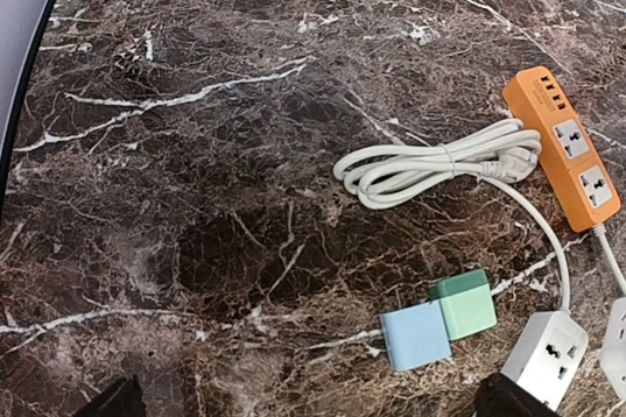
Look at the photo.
Query: how far away is the orange power strip from the gripper's fingertips in x, y and z? use cm and camera axes x right, y down, z forward, measuring from the fingertips.
Result: (23.5, -7.6, 20.7)
